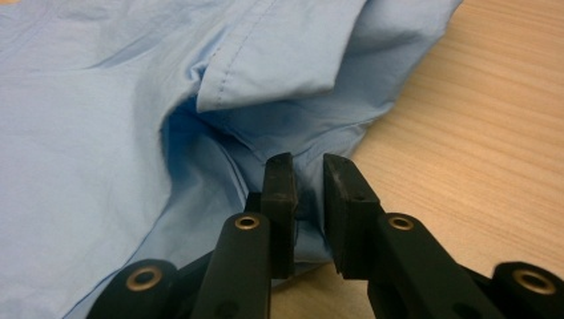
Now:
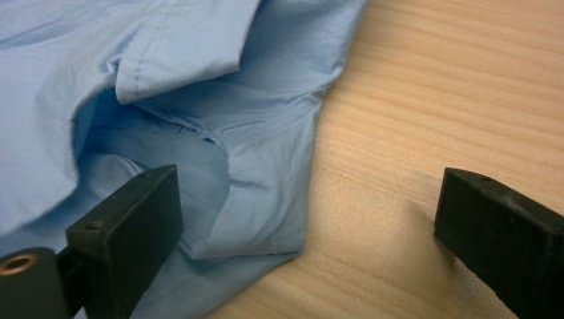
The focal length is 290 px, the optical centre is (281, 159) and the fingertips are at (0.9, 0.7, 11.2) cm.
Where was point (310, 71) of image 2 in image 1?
[362, 101]
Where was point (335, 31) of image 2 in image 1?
[394, 68]
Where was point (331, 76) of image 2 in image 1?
[381, 110]
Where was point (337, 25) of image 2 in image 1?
[397, 63]
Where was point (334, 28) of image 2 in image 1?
[394, 65]
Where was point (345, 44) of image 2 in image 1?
[401, 81]
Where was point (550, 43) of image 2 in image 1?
out of view
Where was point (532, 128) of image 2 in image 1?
out of view
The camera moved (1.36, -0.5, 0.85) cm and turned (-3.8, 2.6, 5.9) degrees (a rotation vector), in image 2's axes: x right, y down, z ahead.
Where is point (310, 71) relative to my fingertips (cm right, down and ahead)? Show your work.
Same point in image 1: (362, 101)
Lens distortion: small
Corrected for the turn = (362, 101) rotated by (3.8, -2.6, -5.9) degrees = (342, 74)
Disparity in x = 342 - 310 = 32 px
Pixels from centre = 342 - 281 = 61 px
Depth = (focal length * move right - pixels from centre * move ahead) / disparity = (290 * 1.36 - 61 * 0.85) / 32 = (394.4 - 51.85) / 32 = 342.55 / 32 = 10.7 cm
Right of the camera = (x - centre x) * depth / focal length = (310 - 281) * 10.7 / 290 = 1.1 cm
Down from the camera = (y - centre y) * depth / focal length = (71 - 159) * 10.7 / 290 = -3.2 cm
From the fingertips = (right, down, depth) - fingertips = (1.1, -3.2, 10.7) - (0.9, 0.7, 11.2) = (0.2, -3.9, -0.5) cm
If I closed now, would that point be between the fingertips? no
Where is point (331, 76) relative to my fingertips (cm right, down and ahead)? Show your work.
Same point in image 1: (381, 110)
Lens distortion: small
Corrected for the turn = (381, 110) rotated by (3.8, -2.6, -5.9) degrees = (361, 81)
Disparity in x = 361 - 331 = 30 px
Pixels from centre = 361 - 281 = 80 px
Depth = (focal length * move right - pixels from centre * move ahead) / disparity = (290 * 1.36 - 80 * 0.85) / 30 = (394.4 - 68) / 30 = 326.4 / 30 = 10.9 cm
Right of the camera = (x - centre x) * depth / focal length = (331 - 281) * 10.9 / 290 = 1.9 cm
Down from the camera = (y - centre y) * depth / focal length = (76 - 159) * 10.9 / 290 = -3.1 cm
From the fingertips = (right, down, depth) - fingertips = (1.9, -3.1, 10.9) - (0.9, 0.7, 11.2) = (1.0, -3.8, -0.3) cm
If I closed now, would that point be between the fingertips? no
